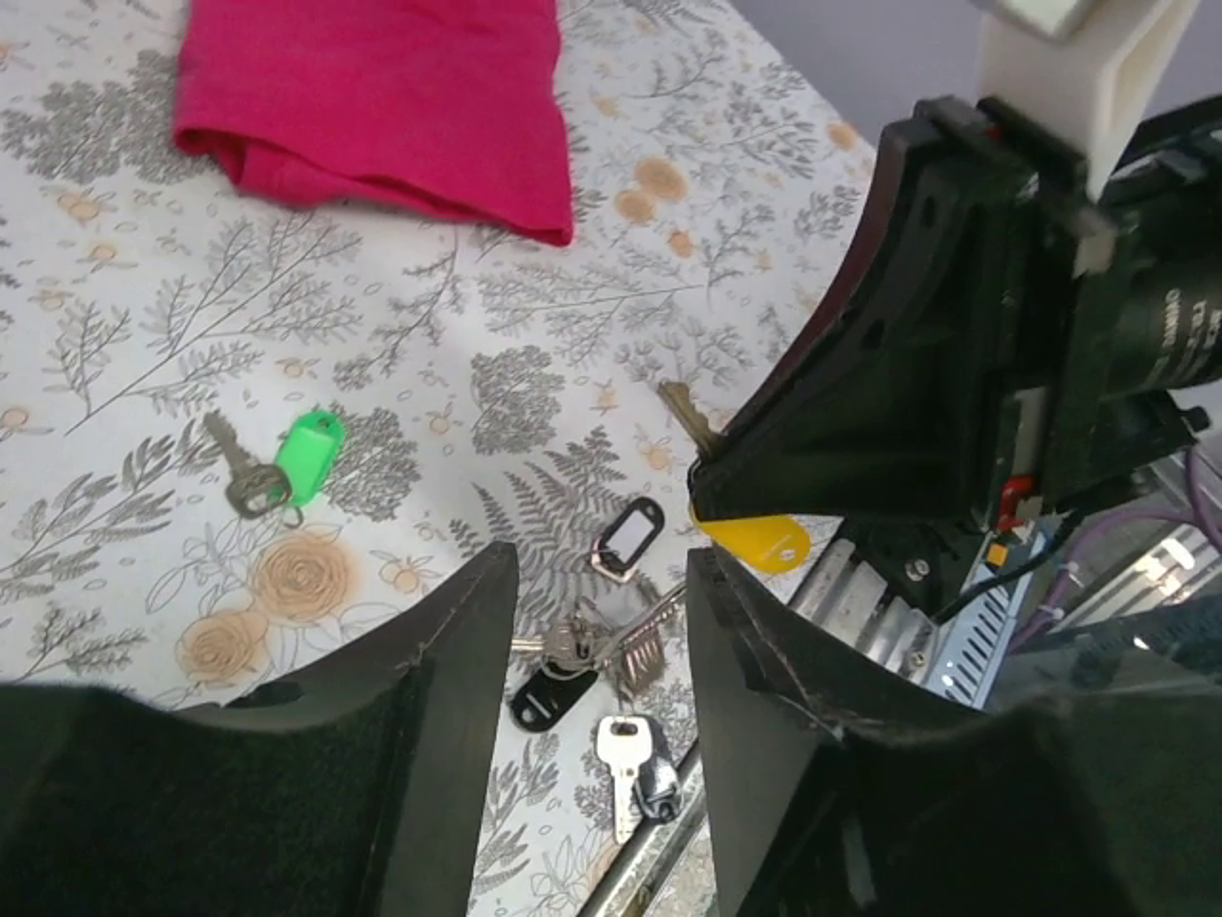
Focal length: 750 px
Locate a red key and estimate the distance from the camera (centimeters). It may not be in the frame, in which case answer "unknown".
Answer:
unknown
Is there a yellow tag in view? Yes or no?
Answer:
Yes
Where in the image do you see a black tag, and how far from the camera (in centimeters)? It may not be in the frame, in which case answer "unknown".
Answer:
(541, 700), 33.3 centimetres
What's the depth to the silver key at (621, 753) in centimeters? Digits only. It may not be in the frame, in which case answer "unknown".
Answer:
33.9
